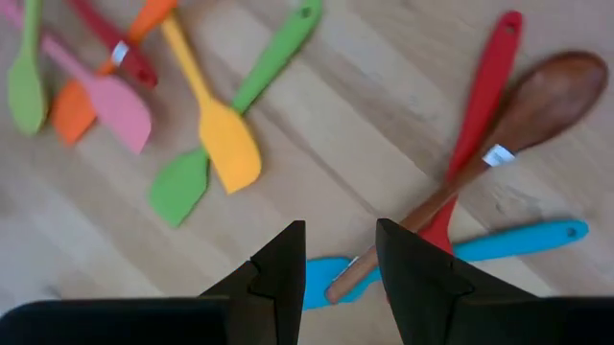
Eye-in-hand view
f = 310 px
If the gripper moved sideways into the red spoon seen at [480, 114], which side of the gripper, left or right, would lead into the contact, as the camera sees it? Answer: Right.
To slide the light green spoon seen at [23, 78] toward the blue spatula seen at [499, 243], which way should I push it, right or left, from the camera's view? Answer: Right.
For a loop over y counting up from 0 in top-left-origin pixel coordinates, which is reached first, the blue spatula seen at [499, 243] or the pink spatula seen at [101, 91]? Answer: The pink spatula.
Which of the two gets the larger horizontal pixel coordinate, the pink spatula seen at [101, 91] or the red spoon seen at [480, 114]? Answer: The red spoon.
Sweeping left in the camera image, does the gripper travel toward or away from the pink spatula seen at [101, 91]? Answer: Toward.
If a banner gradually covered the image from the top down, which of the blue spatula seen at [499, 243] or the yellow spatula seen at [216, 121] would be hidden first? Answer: The yellow spatula.
